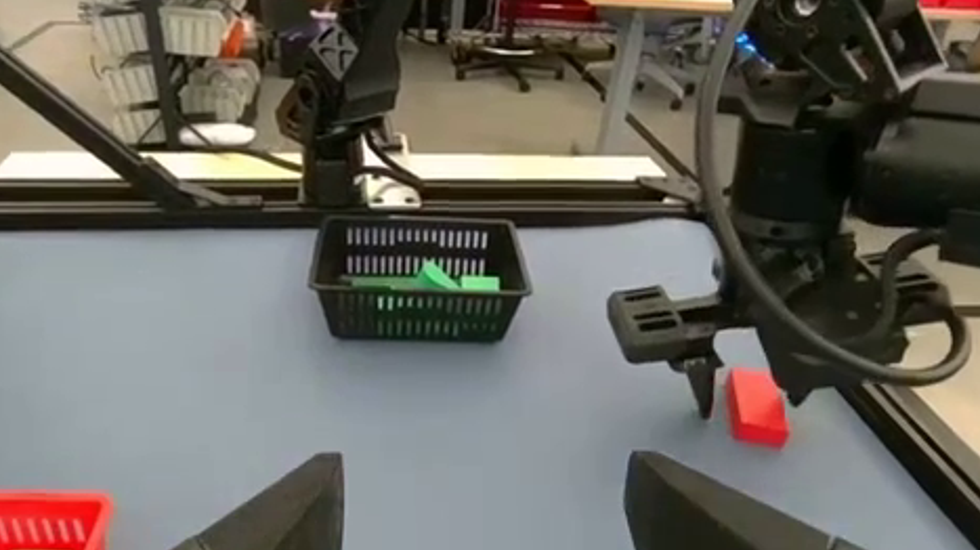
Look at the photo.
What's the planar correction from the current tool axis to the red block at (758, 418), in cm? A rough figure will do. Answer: It's 20 cm to the right and 13 cm down in the gripper's frame.
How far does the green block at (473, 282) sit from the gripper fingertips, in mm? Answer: Around 390 mm, I'd say.
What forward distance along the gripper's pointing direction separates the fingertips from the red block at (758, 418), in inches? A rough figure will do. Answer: That'd be 11 in.
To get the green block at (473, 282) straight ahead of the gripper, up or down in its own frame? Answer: It's down.
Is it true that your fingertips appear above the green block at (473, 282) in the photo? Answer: No.
